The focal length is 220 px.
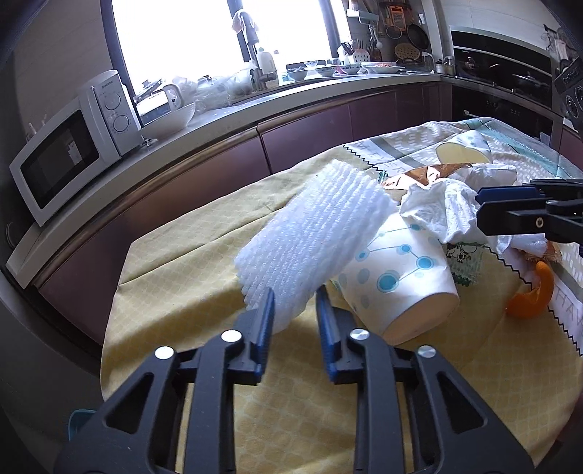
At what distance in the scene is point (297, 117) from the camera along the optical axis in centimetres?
54.4

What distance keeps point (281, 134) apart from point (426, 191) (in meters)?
0.49

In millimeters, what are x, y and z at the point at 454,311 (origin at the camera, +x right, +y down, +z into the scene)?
(114, 53, 122)

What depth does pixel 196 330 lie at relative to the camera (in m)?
0.15

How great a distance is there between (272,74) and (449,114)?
1.16 metres

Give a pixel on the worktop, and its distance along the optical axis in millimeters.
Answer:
(175, 284), 196 millimeters

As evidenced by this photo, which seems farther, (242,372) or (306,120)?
(306,120)

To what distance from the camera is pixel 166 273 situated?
209 mm

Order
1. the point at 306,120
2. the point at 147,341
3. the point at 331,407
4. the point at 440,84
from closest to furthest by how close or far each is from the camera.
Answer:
the point at 331,407
the point at 147,341
the point at 306,120
the point at 440,84

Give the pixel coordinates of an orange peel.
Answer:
(535, 296)

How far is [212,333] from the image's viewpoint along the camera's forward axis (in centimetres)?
15.3

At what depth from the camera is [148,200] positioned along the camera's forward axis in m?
0.41

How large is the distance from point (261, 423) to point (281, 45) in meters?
1.56

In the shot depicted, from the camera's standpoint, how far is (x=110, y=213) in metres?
0.36

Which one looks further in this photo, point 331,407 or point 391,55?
point 391,55

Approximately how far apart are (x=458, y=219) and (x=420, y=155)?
0.825 ft

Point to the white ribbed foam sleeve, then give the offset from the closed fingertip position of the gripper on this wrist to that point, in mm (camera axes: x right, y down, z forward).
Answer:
(313,241), offset (11, -32, -9)

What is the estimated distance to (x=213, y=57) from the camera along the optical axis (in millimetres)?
824

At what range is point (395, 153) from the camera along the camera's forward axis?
1.004 feet

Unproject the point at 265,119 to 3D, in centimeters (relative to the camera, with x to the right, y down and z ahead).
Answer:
(-6.9, -28.9, 50.3)
